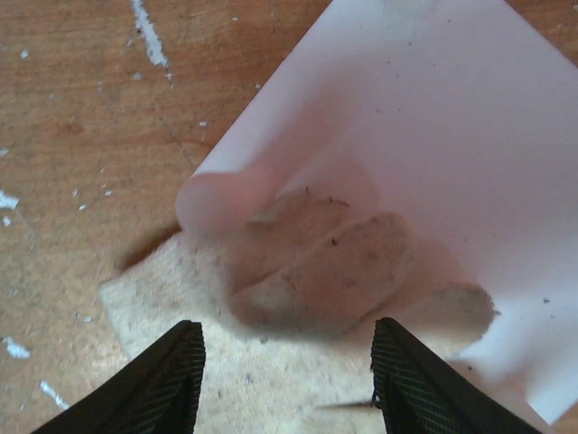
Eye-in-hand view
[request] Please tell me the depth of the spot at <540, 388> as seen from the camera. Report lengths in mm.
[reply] 126 mm
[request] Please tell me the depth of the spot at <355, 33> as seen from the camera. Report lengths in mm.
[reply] 115 mm
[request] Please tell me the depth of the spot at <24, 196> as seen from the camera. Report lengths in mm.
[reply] 142 mm
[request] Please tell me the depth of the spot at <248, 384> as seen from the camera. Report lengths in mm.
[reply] 127 mm
